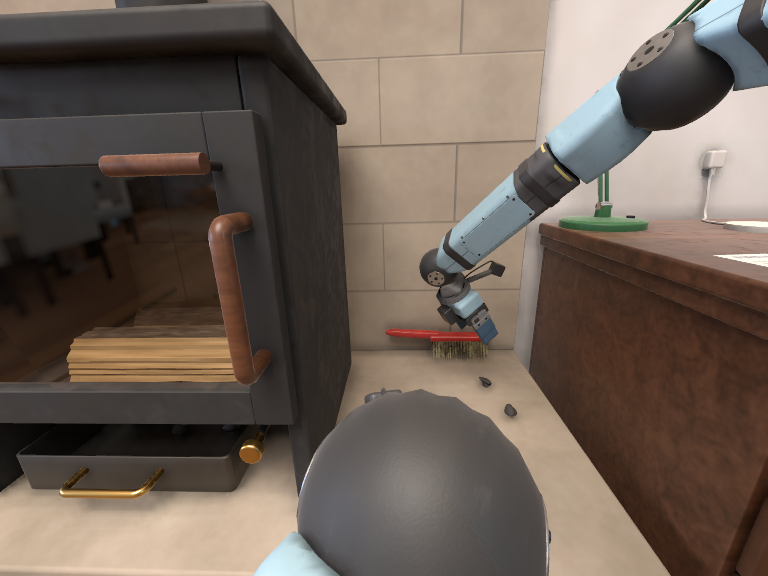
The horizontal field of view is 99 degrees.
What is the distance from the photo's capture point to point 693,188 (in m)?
0.817

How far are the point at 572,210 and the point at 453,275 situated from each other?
1.503 ft

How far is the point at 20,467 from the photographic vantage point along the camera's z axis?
548 mm

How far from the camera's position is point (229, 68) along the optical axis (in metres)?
0.324

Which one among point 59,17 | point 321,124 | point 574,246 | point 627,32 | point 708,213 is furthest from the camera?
point 708,213

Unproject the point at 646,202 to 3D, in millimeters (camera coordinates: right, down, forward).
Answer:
(669, -218, 832)

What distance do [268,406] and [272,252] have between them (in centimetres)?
19.9

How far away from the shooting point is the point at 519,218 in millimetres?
499

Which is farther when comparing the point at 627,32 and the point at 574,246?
the point at 627,32

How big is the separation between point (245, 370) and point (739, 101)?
117.5 cm

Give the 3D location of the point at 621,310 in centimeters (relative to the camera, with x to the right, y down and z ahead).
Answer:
(40.9, 3.9, 56.2)

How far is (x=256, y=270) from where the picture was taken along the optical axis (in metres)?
0.360

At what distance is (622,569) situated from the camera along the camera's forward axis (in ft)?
1.301

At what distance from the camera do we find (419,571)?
0.071 m

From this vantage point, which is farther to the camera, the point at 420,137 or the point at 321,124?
the point at 420,137

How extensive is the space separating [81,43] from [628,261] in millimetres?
719

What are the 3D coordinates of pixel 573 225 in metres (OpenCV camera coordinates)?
(0.410, -0.135, 0.707)

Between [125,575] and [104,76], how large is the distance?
0.581 metres

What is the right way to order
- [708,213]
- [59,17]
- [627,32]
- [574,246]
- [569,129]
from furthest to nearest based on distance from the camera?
[708,213] → [627,32] → [574,246] → [569,129] → [59,17]

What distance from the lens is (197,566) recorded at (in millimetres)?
412

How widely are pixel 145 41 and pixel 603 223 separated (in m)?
0.767

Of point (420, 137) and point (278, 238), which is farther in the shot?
point (420, 137)

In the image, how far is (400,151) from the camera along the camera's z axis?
2.545 ft
